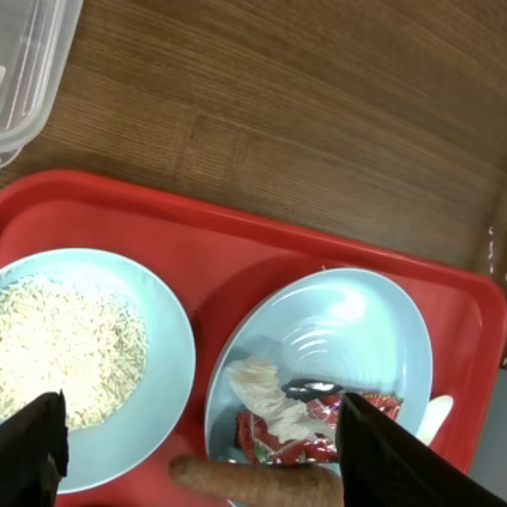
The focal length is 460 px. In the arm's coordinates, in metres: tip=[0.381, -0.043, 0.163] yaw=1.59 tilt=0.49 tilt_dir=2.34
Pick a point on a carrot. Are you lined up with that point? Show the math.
Carrot: pixel (262, 486)
Going straight down, the gripper lands at: (90, 278)
Offset right in the image: about 0.094 m
Offset up in the image: about -0.125 m
Image right, in the arm's axes = (cos(yaw), sin(yaw)) = (cos(1.59), sin(1.59)) = (-0.019, 1.000)
Image up, in the arm's axes = (-sin(yaw), cos(yaw)) = (-1.000, -0.019)
Move = offset right * image right + offset up * image up = 0.094 * (-0.019, 1.000) + (-0.125) * (-1.000, -0.019) = (0.123, 0.096) m
New position = tip + move = (0.381, -0.043) + (0.123, 0.096) = (0.504, 0.053) m
Distance to move = sqrt(0.123^2 + 0.096^2) = 0.156 m
Lined up (within 0.02 m)? 0.156 >= 0.02, so no
